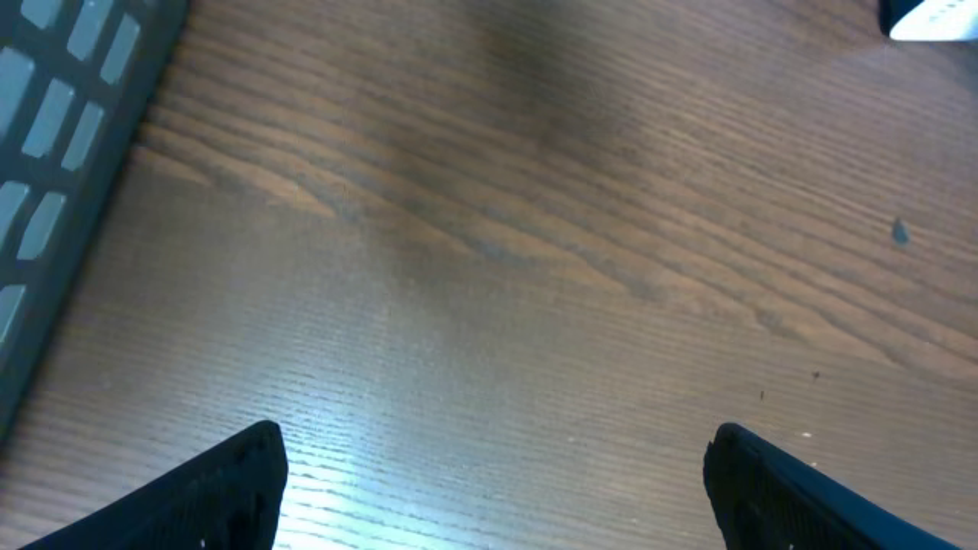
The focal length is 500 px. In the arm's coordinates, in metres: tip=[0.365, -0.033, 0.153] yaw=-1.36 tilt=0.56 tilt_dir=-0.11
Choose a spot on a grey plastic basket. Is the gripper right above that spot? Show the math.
Grey plastic basket: at (83, 48)
Going straight down, the gripper lands at: (429, 362)
Gap right in the image: about -0.124 m
Gap up in the image: about 0.113 m
Image right, in the arm's axes = (cos(yaw), sin(yaw)) = (cos(-1.36), sin(-1.36)) = (0.209, -0.978)
Image up, in the arm's axes = (-sin(yaw), cos(yaw)) = (0.978, 0.209)
Move = gap right * image right + gap up * image up = -0.124 * (0.209, -0.978) + 0.113 * (0.978, 0.209) = (0.085, 0.145) m
Target = tip + move = (0.365, -0.033) + (0.085, 0.145) = (0.450, 0.112) m
Length of the move = sqrt(0.085^2 + 0.145^2) = 0.168 m
Lined up (within 0.02 m)? 0.168 >= 0.02, so no
